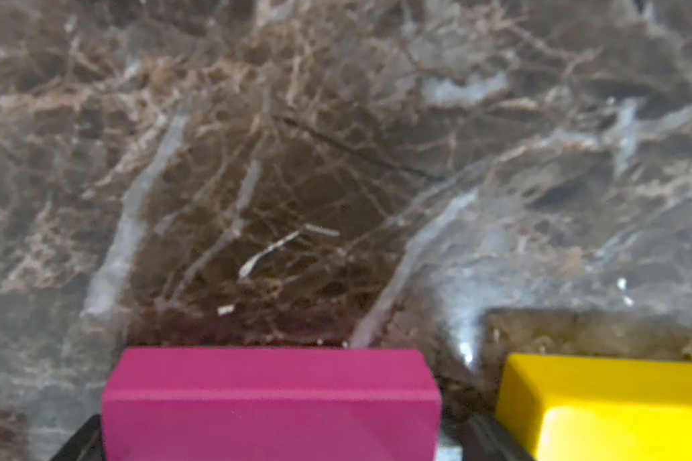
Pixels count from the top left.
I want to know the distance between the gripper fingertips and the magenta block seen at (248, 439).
0.019 meters
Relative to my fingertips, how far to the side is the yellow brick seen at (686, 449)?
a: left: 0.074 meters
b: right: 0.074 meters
b
